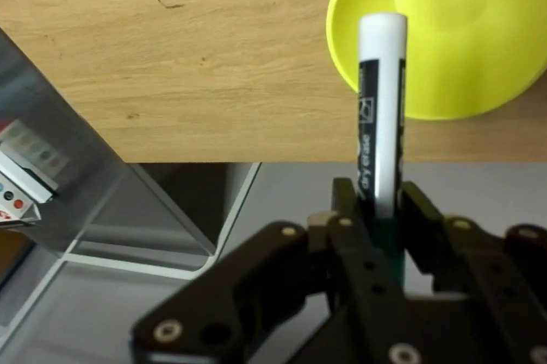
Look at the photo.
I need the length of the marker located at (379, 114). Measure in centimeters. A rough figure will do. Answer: 8
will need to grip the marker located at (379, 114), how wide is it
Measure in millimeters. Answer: 16
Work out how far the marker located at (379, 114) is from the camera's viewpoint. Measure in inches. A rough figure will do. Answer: 6
